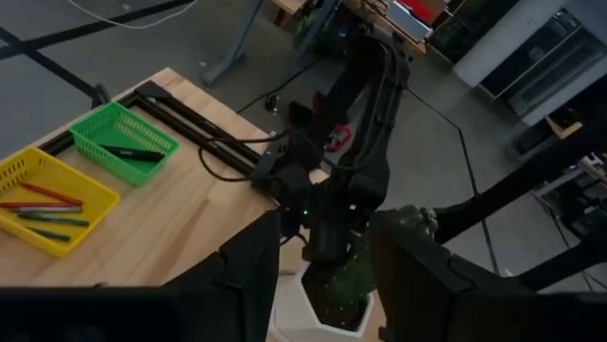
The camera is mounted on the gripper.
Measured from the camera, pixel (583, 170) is 14.4 ft away.
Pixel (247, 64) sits 8.9 ft from the camera.
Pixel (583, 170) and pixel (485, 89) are 6.9 ft apart.
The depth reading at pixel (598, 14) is 14.7 ft.
